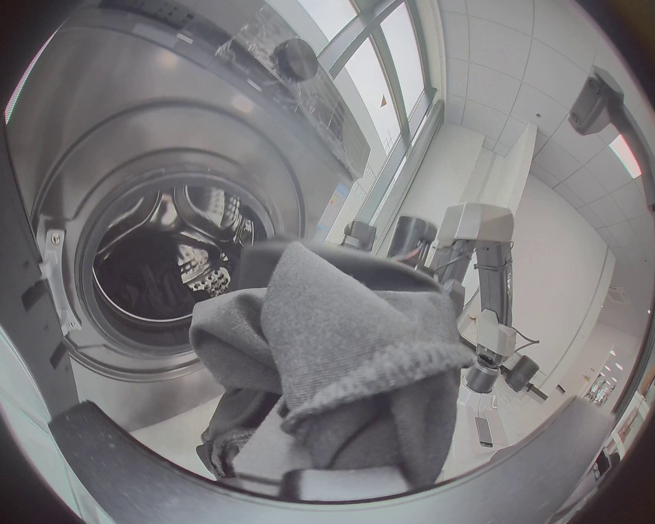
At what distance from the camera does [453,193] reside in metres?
2.063

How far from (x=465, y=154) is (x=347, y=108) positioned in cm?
287.6

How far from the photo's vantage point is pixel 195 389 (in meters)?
0.319

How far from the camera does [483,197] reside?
1885 mm

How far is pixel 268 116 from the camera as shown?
16.9cm

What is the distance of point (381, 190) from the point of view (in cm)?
204.6

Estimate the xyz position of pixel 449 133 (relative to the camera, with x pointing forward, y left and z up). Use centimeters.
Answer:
(197.0, -184.4, 193.0)

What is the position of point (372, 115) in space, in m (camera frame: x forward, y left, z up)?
(1.239, -0.397, 1.260)

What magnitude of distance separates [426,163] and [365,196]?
1.221m

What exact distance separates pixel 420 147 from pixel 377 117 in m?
1.018

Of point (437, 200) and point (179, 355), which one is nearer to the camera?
point (179, 355)

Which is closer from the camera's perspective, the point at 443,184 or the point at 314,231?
the point at 314,231

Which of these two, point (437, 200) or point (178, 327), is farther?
point (437, 200)

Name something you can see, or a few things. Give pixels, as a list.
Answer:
- cloth (341, 354)

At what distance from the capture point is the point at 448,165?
204.3cm

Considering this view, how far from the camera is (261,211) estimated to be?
0.253 meters

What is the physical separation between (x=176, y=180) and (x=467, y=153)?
10.441 ft

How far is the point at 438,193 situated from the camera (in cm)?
214.3
